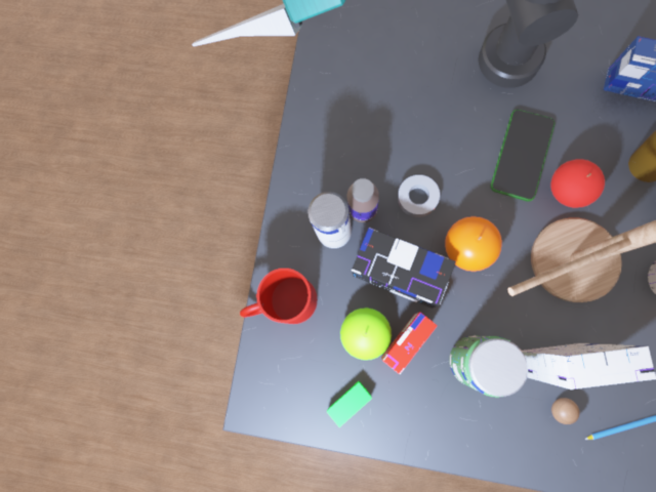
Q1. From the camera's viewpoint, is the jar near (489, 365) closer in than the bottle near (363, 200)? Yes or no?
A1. Yes

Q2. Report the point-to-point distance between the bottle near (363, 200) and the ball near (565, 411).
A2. 39.7 centimeters

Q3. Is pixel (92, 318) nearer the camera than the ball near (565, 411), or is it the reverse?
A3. The ball near (565, 411)

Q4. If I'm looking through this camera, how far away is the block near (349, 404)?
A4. 67.7 centimeters

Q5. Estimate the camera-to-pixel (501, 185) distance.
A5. 73.9 centimeters

